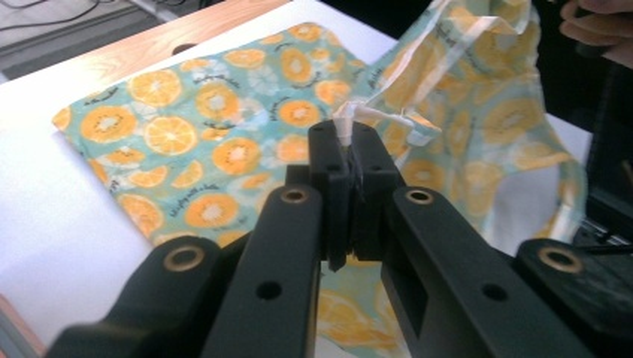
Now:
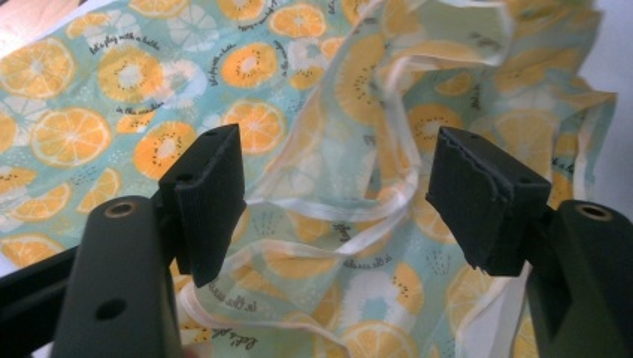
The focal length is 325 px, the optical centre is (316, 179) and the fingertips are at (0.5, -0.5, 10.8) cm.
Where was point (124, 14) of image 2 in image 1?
[219, 62]
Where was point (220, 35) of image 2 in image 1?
[280, 88]
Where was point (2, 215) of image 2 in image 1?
[122, 178]
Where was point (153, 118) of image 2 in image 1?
[228, 133]
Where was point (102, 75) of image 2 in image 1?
[198, 98]
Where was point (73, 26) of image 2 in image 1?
[185, 64]
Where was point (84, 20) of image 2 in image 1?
[192, 62]
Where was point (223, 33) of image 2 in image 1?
[282, 87]
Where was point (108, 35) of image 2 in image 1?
[207, 73]
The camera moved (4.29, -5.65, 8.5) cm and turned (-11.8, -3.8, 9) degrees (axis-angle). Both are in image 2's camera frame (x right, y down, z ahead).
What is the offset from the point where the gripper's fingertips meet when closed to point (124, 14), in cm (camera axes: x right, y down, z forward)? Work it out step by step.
Match in image 1: (219, 62)
Lens distortion: small
With the camera's turn undone = (219, 62) rotated by (11.8, 3.8, -9) degrees = (210, 0)
Disparity in x = 210 - 124 = 86 px
Pixels from centre = 210 - 316 = -106 px
Depth = (focal length * move right - pixels from centre * move ahead) / disparity = (325 * 4.29 - (-106) * 8.5) / 86 = (1394.25 - (-901)) / 86 = 2295.25 / 86 = 26.7 cm
Right of the camera ~ -16.0 cm
Down from the camera ~ -13.8 cm
Offset = (right, down, depth) - fingertips = (-16.0, -13.8, 26.7) - (0.5, -0.5, 10.8) = (-16.5, -13.3, 15.9) cm
Between the fingers? no
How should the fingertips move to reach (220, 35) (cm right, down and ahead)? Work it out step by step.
Match in image 1: (280, 88)
Lens distortion: small
With the camera's turn undone = (280, 88) rotated by (11.8, 3.8, -9) degrees = (279, 17)
Disparity in x = 279 - 220 = 59 px
Pixels from centre = 279 - 316 = -37 px
Depth = (focal length * move right - pixels from centre * move ahead) / disparity = (325 * 4.29 - (-37) * 8.5) / 59 = (1394.25 - (-314.5)) / 59 = 1708.75 / 59 = 29.0 cm
Right of the camera ~ -8.7 cm
Down from the camera ~ -13.0 cm
Offset = (right, down, depth) - fingertips = (-8.7, -13.0, 29.0) - (0.5, -0.5, 10.8) = (-9.2, -12.5, 18.2) cm
Between the fingers? no
